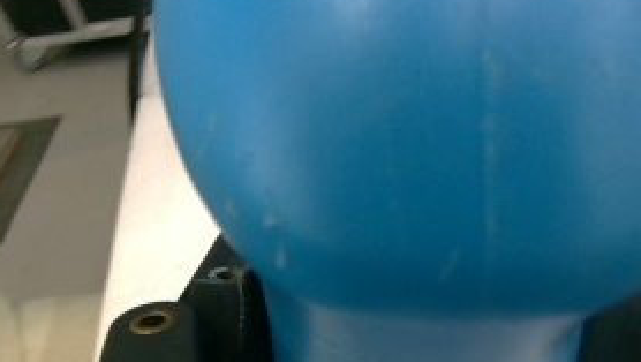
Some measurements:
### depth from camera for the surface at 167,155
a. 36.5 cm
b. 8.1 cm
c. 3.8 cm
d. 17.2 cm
a

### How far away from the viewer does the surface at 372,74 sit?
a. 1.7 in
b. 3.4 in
a

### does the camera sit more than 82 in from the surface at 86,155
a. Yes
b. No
b

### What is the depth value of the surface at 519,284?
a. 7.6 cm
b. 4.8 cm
b

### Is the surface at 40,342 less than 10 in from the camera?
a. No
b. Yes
a

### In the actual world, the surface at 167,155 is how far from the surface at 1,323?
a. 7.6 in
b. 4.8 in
a

